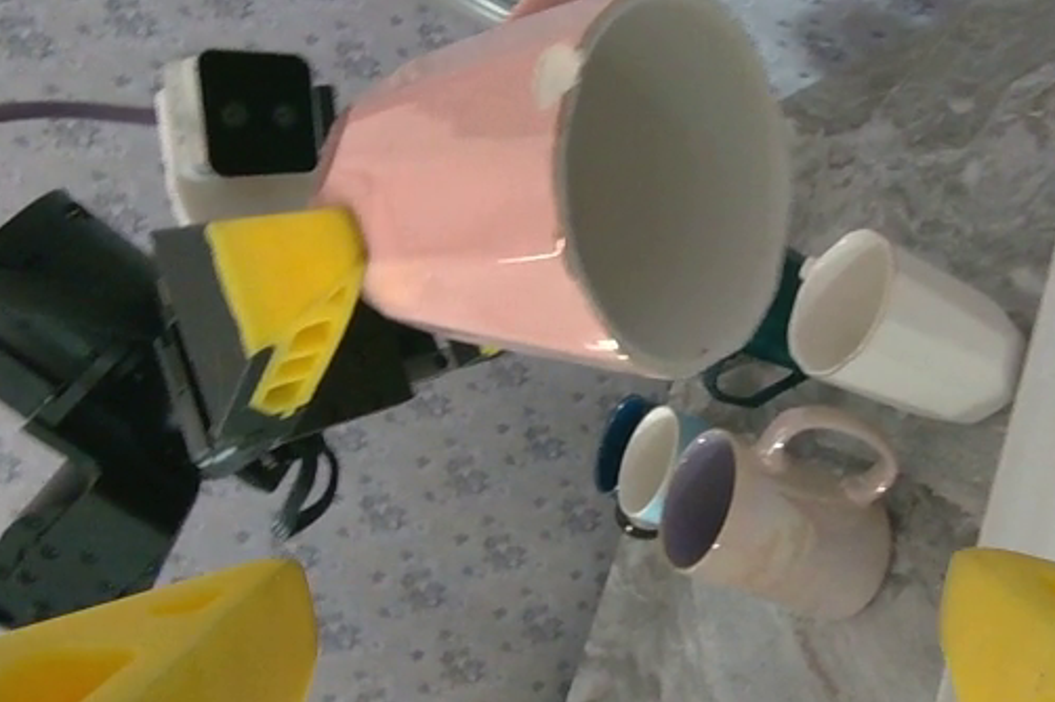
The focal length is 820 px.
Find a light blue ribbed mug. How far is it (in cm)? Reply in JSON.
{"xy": [665, 429], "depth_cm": 59.9}
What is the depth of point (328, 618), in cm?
75.9
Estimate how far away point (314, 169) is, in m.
0.287
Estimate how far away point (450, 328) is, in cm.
20.5
